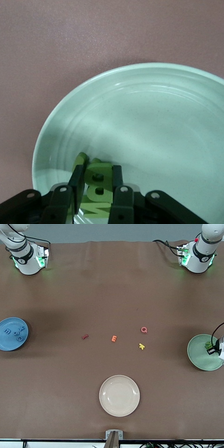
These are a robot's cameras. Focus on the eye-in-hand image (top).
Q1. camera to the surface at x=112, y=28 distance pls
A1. 5.9 inches

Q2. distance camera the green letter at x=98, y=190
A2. 6.1 inches

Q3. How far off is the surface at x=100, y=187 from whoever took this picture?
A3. 6.1 inches

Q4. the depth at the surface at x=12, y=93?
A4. 6.7 inches

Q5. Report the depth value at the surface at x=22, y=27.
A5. 6.2 inches

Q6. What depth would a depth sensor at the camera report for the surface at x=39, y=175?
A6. 6.2 inches

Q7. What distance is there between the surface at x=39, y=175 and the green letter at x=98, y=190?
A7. 2.1 inches

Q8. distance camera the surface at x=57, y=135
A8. 6.2 inches

